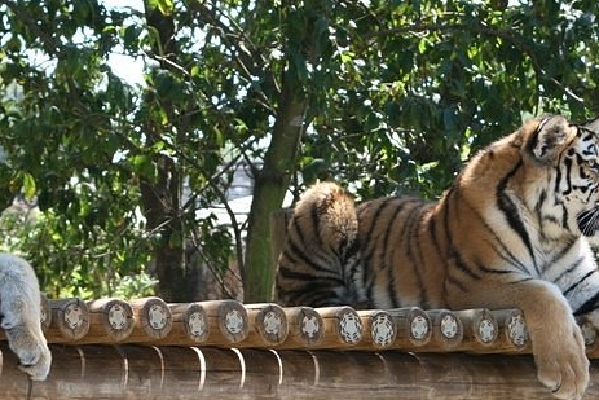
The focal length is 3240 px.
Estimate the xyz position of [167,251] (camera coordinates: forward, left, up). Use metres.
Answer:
(16.71, 0.68, -0.27)

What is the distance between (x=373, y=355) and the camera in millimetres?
10247

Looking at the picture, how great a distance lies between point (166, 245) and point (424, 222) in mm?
4341

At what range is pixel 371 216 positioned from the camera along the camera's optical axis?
12.4 meters

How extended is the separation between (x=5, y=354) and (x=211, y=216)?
7539 mm

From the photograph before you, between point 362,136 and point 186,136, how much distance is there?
80 centimetres

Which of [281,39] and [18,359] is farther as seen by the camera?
[281,39]

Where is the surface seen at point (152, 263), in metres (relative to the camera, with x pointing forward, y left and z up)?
(20.00, 0.91, -0.39)

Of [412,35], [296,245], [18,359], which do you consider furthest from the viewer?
[412,35]

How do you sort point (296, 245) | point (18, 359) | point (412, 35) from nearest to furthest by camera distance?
point (18, 359), point (296, 245), point (412, 35)

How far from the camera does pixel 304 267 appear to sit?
12.5 meters

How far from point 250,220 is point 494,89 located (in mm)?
1733

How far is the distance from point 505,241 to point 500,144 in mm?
764

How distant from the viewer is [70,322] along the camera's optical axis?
832cm

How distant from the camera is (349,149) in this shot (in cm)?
1506

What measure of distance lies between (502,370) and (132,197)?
556cm

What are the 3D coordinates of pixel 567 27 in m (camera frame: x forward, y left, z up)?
(14.52, -1.20, 0.77)

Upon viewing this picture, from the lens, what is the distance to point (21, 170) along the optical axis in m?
14.7

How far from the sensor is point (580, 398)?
10.3 meters

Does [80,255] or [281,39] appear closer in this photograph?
[281,39]

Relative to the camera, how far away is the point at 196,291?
56.3 ft

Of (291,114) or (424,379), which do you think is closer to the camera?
(424,379)

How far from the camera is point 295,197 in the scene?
15944 millimetres
